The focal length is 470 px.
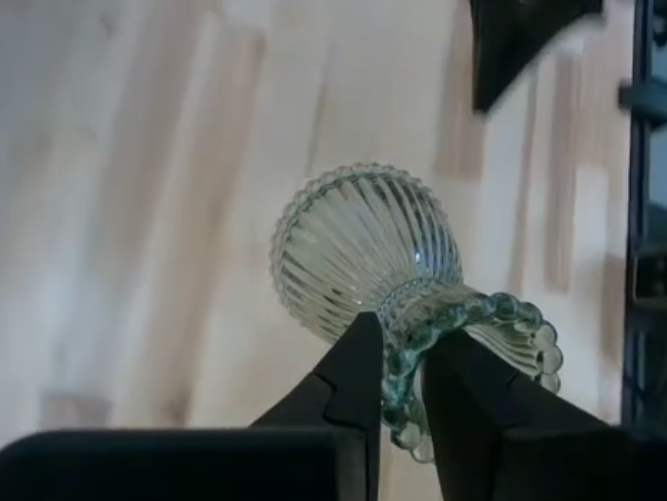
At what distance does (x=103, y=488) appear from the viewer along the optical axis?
0.037m

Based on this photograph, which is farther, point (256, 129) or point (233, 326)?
point (256, 129)

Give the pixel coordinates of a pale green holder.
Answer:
(365,259)

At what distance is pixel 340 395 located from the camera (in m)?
0.066

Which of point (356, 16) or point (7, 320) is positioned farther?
point (356, 16)

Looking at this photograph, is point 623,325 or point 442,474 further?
point 623,325

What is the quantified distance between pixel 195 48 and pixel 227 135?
0.066m

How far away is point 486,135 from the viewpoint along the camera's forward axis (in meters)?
0.367

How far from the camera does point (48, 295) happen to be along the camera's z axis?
28.5 cm

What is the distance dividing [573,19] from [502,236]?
0.169 metres

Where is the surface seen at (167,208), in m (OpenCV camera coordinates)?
(-0.107, -0.027, 0.307)

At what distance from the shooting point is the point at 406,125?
35.3 centimetres

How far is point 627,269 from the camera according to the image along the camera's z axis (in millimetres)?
373

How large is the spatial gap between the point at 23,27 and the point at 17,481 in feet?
1.172

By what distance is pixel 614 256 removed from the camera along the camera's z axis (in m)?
0.376

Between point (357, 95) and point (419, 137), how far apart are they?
2.21 inches

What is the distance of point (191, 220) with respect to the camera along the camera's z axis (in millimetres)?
309

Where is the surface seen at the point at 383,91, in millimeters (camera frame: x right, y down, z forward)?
(39, -121, 354)
